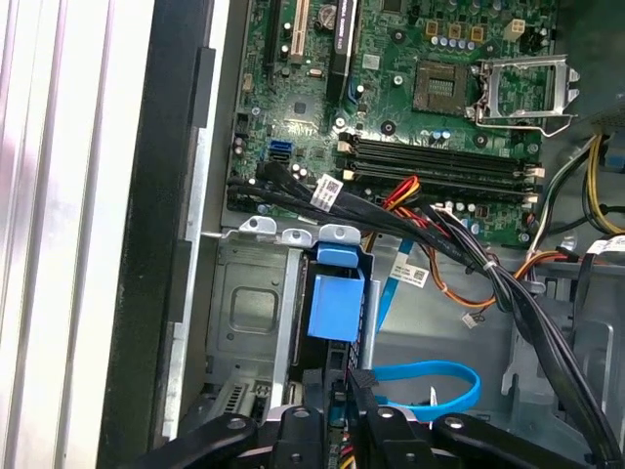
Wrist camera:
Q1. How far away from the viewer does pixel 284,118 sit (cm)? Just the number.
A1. 31

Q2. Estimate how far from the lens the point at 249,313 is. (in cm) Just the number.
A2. 32

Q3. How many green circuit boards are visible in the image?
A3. One

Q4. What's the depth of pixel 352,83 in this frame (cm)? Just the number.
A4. 31

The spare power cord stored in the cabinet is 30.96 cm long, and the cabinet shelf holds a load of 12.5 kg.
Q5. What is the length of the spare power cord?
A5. The spare power cord is 30.96 cm long.

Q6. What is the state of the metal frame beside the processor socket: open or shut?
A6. Open

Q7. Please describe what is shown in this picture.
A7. The picture shows the inside of an open computer case with a green circuit board, bundled cables and blue parts, with a black gripper at the bottom edge.

